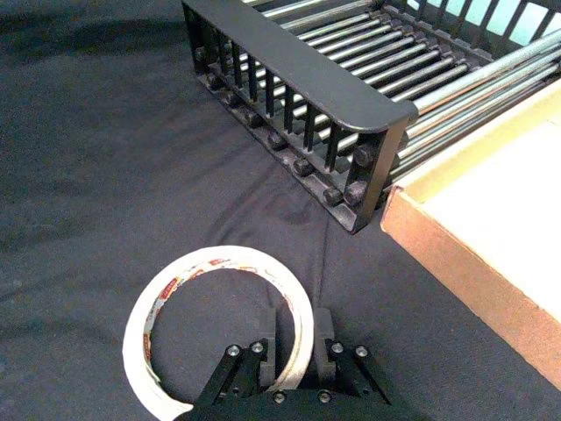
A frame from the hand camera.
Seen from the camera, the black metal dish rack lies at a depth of 15.8 centimeters.
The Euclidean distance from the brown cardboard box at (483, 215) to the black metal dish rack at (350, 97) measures 13.4 centimeters.
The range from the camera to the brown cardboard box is 22.7 centimeters.
